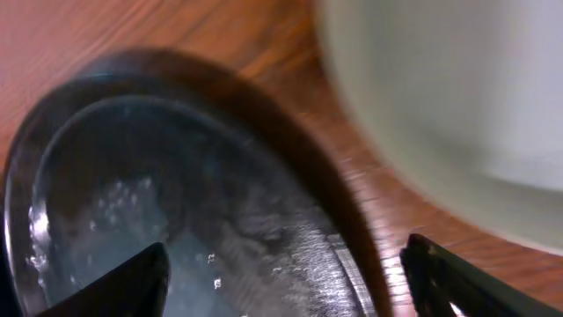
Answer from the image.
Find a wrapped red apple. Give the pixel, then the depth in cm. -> The camera can't see the wrapped red apple from here.
